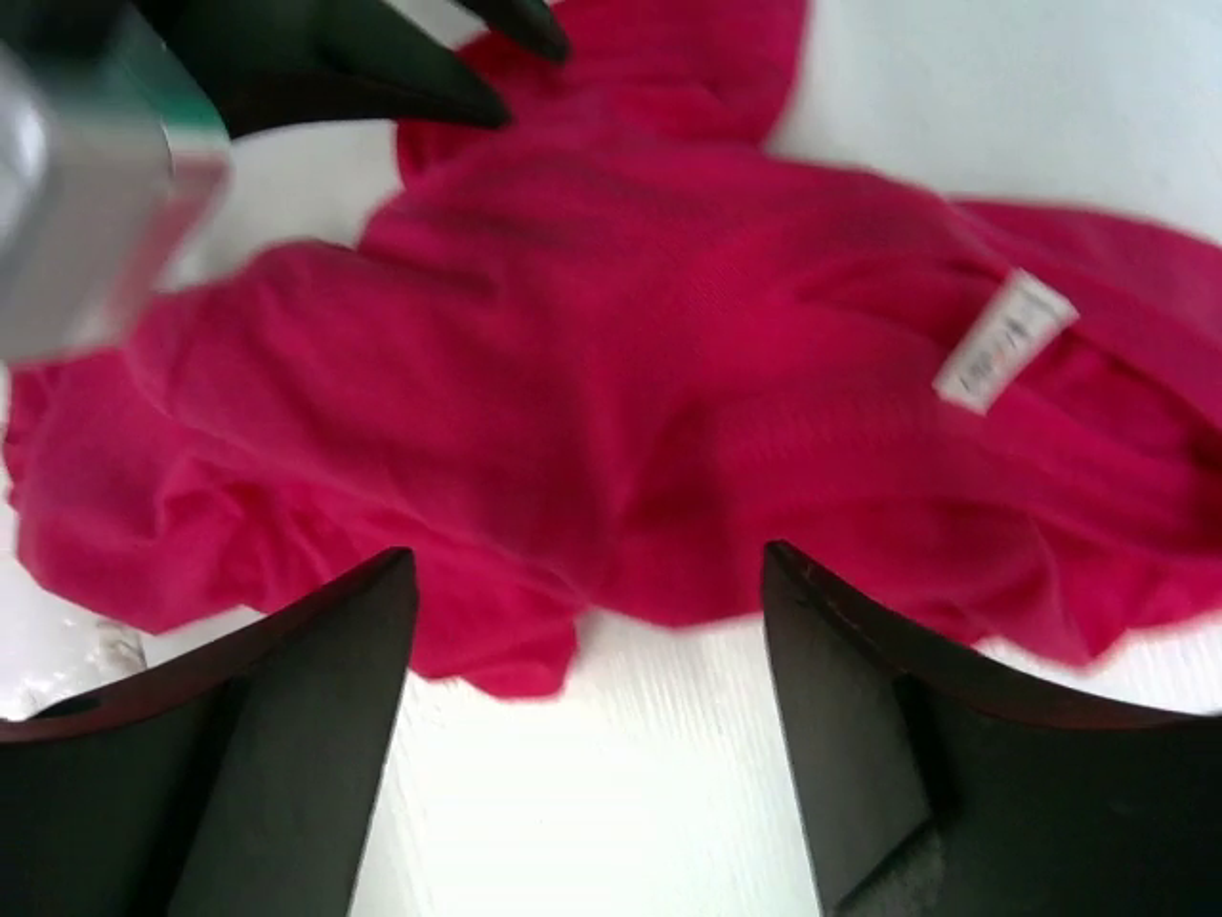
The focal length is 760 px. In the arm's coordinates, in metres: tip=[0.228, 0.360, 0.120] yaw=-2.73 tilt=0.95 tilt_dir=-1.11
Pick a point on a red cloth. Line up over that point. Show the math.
Red cloth: pixel (631, 348)
Spot straight below the gripper: (606, 553)
Offset right in the image ~ 0.007 m
Offset up in the image ~ 0.051 m
Image right, in the arm's axes = (cos(yaw), sin(yaw)) = (cos(-2.73), sin(-2.73)) = (-0.916, -0.400)
Image up, in the arm's axes = (-sin(yaw), cos(yaw)) = (0.400, -0.916)
Move = offset right * image right + offset up * image up = 0.007 * (-0.916, -0.400) + 0.051 * (0.400, -0.916) = (0.014, -0.050) m
Target = tip + move = (0.228, 0.360) + (0.014, -0.050) = (0.242, 0.310) m
Length of the move = sqrt(0.014**2 + (-0.050)**2) = 0.052 m
Already lined up (within 0.02 m)? 0.052 >= 0.02, so no
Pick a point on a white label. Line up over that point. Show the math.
White label: pixel (1028, 314)
Spot straight below the gripper: (606, 553)
Offset right in the image ~ 0.104 m
Offset up in the image ~ 0.056 m
Image right, in the arm's axes = (cos(yaw), sin(yaw)) = (cos(-2.73), sin(-2.73)) = (-0.916, -0.400)
Image up, in the arm's axes = (-sin(yaw), cos(yaw)) = (0.400, -0.916)
Move = offset right * image right + offset up * image up = 0.104 * (-0.916, -0.400) + 0.056 * (0.400, -0.916) = (-0.073, -0.093) m
Target = tip + move = (0.228, 0.360) + (-0.073, -0.093) = (0.155, 0.267) m
Length of the move = sqrt((-0.073)**2 + (-0.093)**2) = 0.118 m
Already lined up (within 0.02 m)? 0.118 >= 0.02, so no
